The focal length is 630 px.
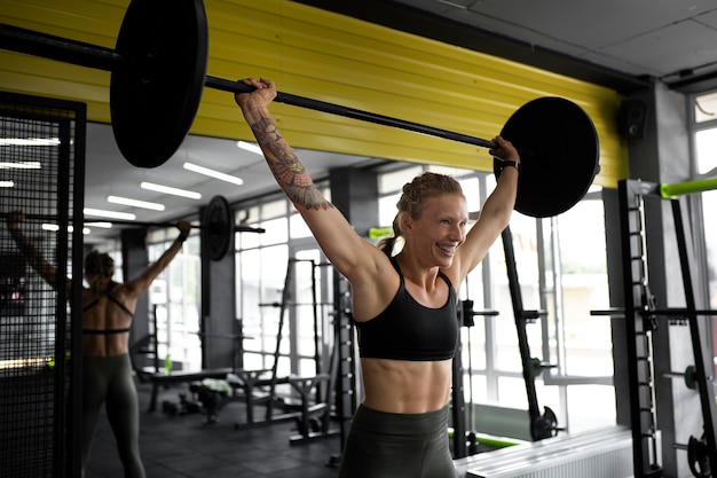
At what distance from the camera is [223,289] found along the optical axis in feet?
31.4

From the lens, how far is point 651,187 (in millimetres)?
3625

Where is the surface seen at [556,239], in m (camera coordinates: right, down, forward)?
(1.58, 0.00, 4.99)

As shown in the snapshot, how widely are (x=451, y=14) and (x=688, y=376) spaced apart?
2522mm

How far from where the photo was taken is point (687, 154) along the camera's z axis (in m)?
4.64

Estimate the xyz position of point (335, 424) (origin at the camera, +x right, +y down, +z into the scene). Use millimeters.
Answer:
(-249, 1969, 6641)

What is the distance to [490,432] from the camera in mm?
6012

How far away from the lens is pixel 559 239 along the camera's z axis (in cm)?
507

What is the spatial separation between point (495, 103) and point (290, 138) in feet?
4.75

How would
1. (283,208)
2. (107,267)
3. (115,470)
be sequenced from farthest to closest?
(283,208), (115,470), (107,267)

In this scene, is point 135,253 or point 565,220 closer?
point 565,220

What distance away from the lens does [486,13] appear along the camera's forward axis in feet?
10.6

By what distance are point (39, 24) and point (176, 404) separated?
6.11 meters

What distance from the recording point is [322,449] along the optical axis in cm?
545

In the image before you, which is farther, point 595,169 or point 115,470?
point 115,470

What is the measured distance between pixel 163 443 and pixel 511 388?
11.0 feet

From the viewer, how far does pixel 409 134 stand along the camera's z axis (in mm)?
3406

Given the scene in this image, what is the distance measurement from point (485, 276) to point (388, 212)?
1.40 meters

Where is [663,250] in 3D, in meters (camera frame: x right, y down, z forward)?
(2.14, 0.08, 4.39)

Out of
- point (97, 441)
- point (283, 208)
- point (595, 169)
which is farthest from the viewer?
point (283, 208)

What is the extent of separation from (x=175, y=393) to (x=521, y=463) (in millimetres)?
7105

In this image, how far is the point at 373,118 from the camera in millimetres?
1711

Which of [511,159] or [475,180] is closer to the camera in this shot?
[511,159]
